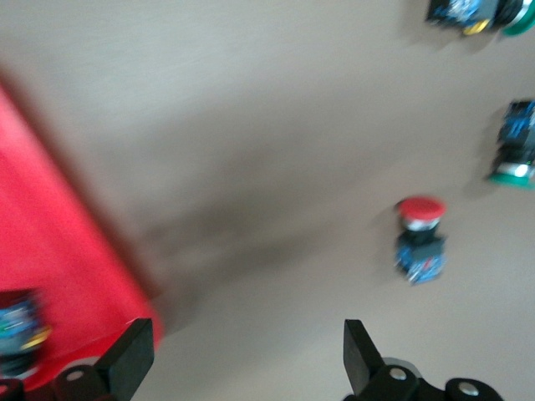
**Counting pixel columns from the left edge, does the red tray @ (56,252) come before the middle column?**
yes

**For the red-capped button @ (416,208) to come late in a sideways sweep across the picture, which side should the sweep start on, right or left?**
left

